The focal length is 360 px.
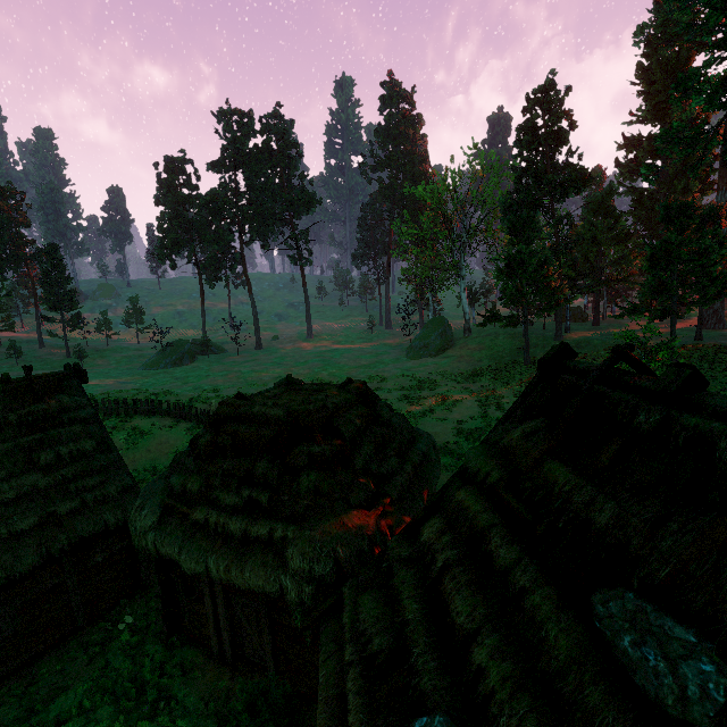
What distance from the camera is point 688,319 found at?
44188mm

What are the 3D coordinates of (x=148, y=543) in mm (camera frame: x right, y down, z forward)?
(-5270, 4408, 8898)

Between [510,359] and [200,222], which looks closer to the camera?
[510,359]

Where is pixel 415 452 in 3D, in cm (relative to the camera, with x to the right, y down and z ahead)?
(152, 262, 1070)

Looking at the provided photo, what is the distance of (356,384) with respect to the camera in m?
11.0

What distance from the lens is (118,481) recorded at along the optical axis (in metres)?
12.6

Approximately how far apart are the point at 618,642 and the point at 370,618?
132 inches

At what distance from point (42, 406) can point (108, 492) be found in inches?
159

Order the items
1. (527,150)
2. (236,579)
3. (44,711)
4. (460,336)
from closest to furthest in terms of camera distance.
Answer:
1. (236,579)
2. (44,711)
3. (527,150)
4. (460,336)

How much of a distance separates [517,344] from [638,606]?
4047cm

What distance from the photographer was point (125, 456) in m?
23.6

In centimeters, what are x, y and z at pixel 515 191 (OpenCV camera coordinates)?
(1524, -1730, 3653)

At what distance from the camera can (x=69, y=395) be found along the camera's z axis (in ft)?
45.1

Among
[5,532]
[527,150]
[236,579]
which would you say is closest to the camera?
[236,579]

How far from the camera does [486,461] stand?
18.4ft

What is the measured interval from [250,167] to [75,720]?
206ft

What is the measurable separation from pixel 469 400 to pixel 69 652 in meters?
25.3

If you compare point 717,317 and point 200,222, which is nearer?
point 717,317

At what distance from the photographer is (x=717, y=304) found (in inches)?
1459

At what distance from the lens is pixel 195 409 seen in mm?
26281

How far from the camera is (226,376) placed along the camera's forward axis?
42.1m

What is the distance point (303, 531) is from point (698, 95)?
27.7 meters

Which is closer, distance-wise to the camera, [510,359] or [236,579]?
[236,579]
